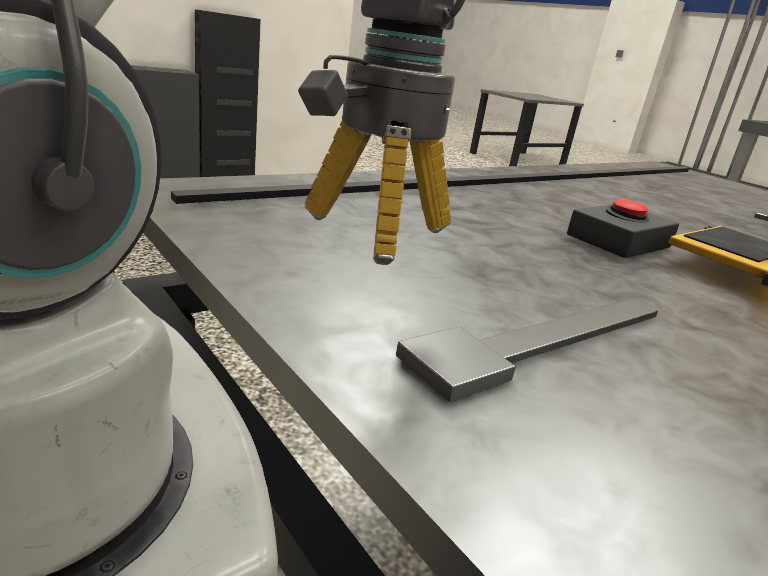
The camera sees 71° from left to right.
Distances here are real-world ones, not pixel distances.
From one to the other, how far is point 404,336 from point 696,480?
0.260 metres

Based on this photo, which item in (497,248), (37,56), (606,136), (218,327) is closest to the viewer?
(37,56)

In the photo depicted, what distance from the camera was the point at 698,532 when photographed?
1.131ft

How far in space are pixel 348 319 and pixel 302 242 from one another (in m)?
0.207

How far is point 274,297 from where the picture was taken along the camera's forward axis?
0.557 metres

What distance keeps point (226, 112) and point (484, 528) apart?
3327mm

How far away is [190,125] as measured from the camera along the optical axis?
120.77 inches

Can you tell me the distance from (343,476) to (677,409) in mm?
1166

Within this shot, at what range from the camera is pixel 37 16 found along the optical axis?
0.544 feet

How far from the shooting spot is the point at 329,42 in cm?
357.7

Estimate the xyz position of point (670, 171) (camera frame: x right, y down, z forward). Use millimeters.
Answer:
(872, -355, 1651)

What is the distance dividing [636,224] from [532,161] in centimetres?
598.5

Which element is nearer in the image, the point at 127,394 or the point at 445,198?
the point at 127,394

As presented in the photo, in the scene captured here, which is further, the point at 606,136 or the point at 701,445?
the point at 606,136

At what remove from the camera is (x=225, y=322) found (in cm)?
55.2

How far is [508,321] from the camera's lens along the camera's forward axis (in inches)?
22.86

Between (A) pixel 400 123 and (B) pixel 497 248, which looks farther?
(B) pixel 497 248

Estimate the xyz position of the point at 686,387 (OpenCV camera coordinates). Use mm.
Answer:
(282, 93, 506)

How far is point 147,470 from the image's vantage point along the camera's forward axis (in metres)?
0.240

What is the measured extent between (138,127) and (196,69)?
10.902 feet

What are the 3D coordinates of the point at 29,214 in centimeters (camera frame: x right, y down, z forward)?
(-11.0, -2.3, 16.8)

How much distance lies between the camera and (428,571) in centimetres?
126.3

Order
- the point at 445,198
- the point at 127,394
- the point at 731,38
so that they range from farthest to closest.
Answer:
the point at 731,38, the point at 445,198, the point at 127,394
